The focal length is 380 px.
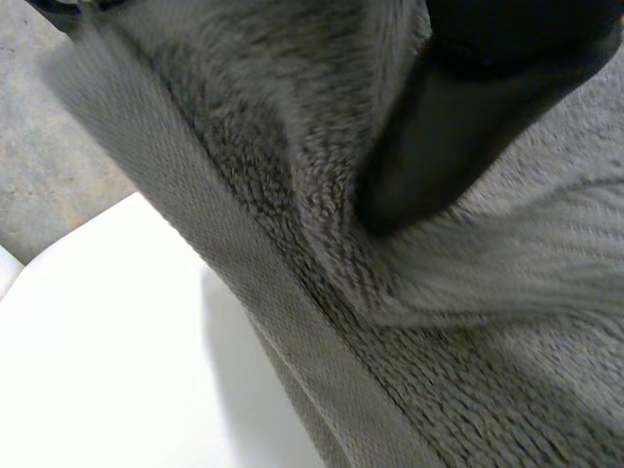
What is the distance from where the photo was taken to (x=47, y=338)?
27.8 cm

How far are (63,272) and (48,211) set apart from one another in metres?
0.17

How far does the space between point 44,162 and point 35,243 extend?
0.369 feet

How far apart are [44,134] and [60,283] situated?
22.4 cm

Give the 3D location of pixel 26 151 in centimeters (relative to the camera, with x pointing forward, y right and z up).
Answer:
(47.1, -35.6, 10.7)

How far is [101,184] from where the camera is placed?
1.691 feet

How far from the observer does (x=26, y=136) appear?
0.47 meters

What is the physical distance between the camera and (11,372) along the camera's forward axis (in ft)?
0.85

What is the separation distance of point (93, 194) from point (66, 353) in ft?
1.09

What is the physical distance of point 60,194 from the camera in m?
0.50

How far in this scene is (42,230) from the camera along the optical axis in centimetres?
50.9

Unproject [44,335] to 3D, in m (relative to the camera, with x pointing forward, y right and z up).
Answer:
(0.284, -0.201, -0.074)

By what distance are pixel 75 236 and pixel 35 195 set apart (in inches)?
3.01

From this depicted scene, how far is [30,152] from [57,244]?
0.12m

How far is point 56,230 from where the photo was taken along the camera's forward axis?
515 mm

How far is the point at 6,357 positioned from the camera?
0.940 feet

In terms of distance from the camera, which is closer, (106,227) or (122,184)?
(106,227)

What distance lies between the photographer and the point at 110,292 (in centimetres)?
29.1

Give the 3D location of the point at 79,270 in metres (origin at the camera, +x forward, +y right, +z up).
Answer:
(0.369, -0.227, -0.032)
